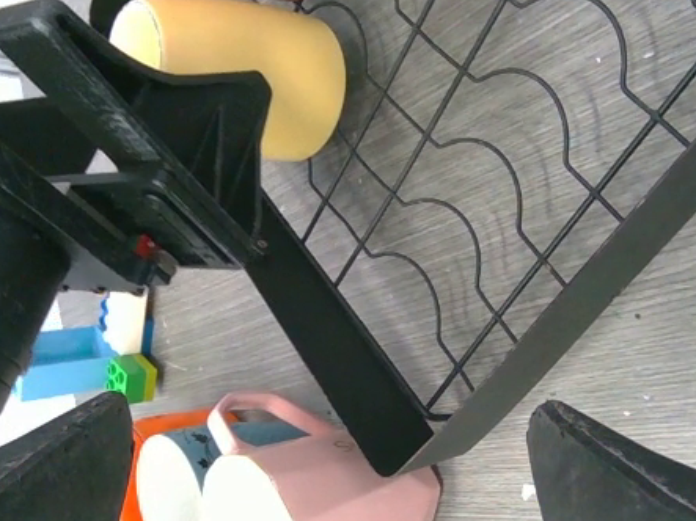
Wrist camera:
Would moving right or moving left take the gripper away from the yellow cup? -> Right.
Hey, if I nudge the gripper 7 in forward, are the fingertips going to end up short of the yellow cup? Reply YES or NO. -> YES.
